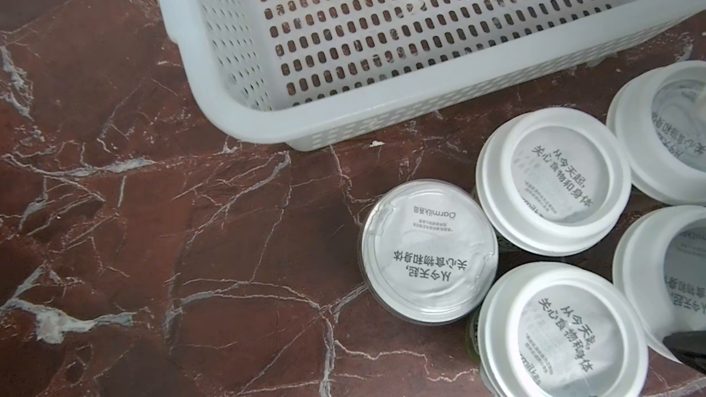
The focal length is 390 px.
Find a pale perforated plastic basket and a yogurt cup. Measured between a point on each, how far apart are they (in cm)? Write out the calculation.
Pale perforated plastic basket: pixel (483, 2), depth ~ 29.6 cm
Yogurt cup: pixel (426, 233), depth ~ 20.8 cm
Gap in the image plane ~ 18.0 cm
Depth gap = 29.6 - 20.8 = 8.8 cm
Straight-line distance = sqrt(gap in the image plane**2 + depth gap**2) = sqrt(18.0**2 + 8.8**2) = 20.0 cm
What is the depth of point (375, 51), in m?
0.288
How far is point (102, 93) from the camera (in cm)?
29.3
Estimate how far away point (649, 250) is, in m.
0.183
